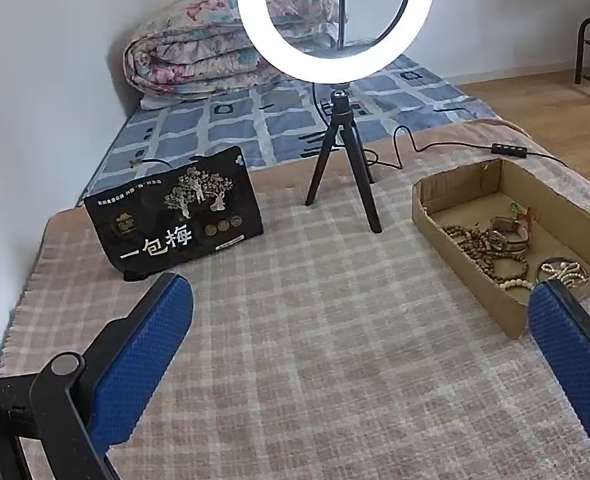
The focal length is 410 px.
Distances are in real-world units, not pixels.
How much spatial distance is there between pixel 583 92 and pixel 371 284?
1875 mm

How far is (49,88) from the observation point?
0.752 meters

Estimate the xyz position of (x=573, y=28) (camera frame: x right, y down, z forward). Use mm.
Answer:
(1574, -1157, 1690)

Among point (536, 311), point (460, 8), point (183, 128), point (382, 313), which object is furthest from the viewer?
point (460, 8)

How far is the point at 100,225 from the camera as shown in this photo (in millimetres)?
525

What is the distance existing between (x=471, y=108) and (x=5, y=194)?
1.022 meters

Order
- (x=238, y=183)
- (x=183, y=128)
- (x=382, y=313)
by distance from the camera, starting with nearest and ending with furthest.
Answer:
(x=382, y=313) < (x=238, y=183) < (x=183, y=128)

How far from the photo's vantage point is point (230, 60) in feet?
3.971

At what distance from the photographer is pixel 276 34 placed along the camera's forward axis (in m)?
0.429

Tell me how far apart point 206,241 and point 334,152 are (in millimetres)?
332

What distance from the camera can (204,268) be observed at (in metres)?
0.579

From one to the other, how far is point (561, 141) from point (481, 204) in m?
1.051

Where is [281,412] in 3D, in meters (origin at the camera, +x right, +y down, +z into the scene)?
(-0.018, 0.175, 0.387)

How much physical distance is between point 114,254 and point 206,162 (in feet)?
0.622

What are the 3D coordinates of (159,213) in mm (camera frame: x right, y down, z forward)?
(-190, -31, 548)

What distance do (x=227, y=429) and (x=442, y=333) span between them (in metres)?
0.248

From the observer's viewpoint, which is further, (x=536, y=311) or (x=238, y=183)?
(x=238, y=183)

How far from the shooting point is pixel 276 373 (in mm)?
426

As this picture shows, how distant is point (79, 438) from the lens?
60 millimetres

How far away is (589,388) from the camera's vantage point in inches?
2.75

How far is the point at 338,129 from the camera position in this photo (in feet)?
1.875

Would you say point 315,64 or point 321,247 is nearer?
point 315,64

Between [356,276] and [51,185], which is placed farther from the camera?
[51,185]
